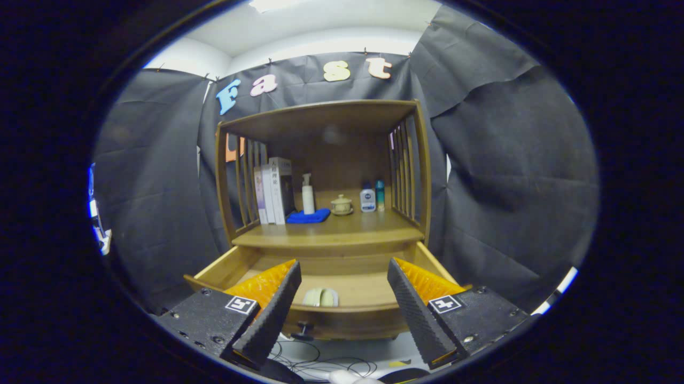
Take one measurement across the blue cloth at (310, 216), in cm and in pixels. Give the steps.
Real size ~ 15.8 cm
Edges: (286, 219), (328, 214)
Size in pixels = sqrt((328 - 286)**2 + (219 - 214)**2) = 42 px
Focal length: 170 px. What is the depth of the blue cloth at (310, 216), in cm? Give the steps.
Distance from the camera = focal length * real size / size in pixels = 170 * 15.8 / 42 = 64.0 cm
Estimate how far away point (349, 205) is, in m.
0.678
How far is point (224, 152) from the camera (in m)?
0.391
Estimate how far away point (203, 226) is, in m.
0.920
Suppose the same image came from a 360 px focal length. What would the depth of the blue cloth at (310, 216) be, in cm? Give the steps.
Distance from the camera = focal length * real size / size in pixels = 360 * 15.8 / 42 = 135.4 cm
